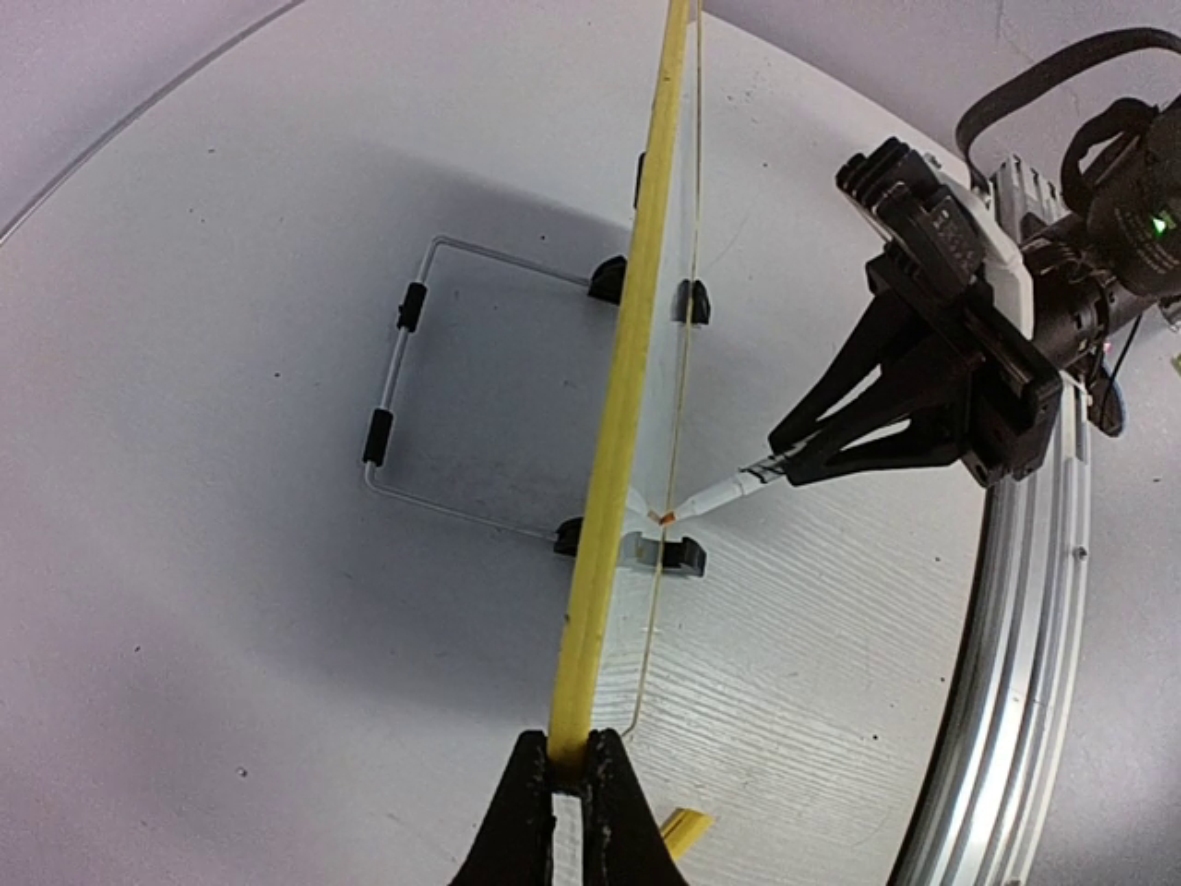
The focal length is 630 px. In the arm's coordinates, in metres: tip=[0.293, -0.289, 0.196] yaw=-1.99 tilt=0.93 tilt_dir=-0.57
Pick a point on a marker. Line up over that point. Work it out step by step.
Marker: pixel (757, 475)
Where the gripper would land: (496, 733)
Offset right in the picture: about 0.092 m
Offset up in the picture: about 0.098 m
Picture right, in the arm's axes = (cos(yaw), sin(yaw)) = (cos(-1.99), sin(-1.99)) = (-0.407, -0.913)
Picture up, in the arm's axes = (-sin(yaw), cos(yaw)) = (0.913, -0.407)
Move = offset right * picture right + offset up * picture up = 0.092 * (-0.407, -0.913) + 0.098 * (0.913, -0.407) = (0.052, -0.124) m
Target = tip + move = (0.293, -0.289) + (0.052, -0.124) = (0.345, -0.413) m
Distance to move = sqrt(0.052^2 + (-0.124)^2) = 0.134 m
Lined up before the move (within 0.02 m)? 0.134 >= 0.02, so no
